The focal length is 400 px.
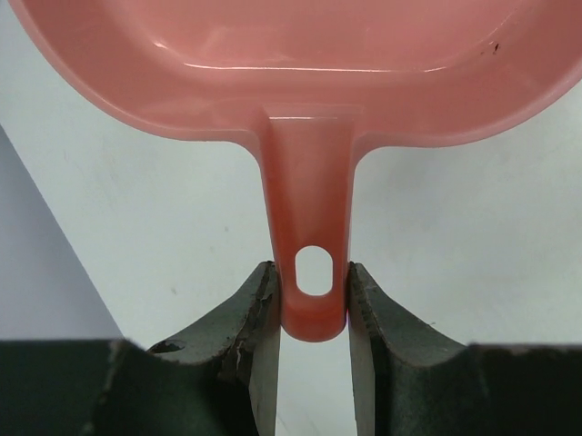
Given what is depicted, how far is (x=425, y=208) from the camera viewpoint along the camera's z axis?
0.301 meters

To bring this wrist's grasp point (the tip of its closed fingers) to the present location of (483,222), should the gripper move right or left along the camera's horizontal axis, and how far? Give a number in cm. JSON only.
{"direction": "right", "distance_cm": 13.0}

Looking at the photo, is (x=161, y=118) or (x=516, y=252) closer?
(x=161, y=118)

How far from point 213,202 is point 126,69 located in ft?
1.044

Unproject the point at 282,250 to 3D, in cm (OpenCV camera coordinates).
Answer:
(-0.2, 1.0, 12.2)

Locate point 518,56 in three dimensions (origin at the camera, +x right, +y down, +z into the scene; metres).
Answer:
(0.059, -0.042, 0.098)

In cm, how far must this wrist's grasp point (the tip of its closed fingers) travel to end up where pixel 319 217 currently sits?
3.9

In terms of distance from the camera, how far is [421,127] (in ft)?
0.327

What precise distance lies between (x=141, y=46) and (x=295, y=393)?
396mm

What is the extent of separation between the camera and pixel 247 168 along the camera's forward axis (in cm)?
39.1

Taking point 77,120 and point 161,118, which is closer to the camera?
point 161,118

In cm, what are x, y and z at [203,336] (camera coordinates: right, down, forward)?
(-1.7, 2.3, 7.9)

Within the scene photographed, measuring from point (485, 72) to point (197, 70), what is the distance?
0.277 ft

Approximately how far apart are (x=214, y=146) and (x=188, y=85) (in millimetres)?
297

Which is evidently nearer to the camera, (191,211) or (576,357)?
(576,357)

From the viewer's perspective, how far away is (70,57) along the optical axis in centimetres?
10.4

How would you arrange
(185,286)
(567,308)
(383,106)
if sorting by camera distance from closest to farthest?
(383,106) → (567,308) → (185,286)

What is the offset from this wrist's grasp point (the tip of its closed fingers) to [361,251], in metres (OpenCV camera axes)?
(0.052, 0.009, 0.192)

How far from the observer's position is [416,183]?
11.80 inches

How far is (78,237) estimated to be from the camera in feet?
1.987

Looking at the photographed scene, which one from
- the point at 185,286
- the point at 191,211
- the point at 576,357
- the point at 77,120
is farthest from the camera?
the point at 77,120

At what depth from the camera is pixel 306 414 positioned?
0.428m

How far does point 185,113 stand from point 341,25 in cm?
5.2

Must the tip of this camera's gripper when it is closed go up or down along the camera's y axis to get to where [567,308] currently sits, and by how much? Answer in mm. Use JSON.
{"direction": "down", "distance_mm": 43}

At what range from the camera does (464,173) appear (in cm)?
27.8

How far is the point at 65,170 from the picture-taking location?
582 millimetres

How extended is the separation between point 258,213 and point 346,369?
0.175 metres
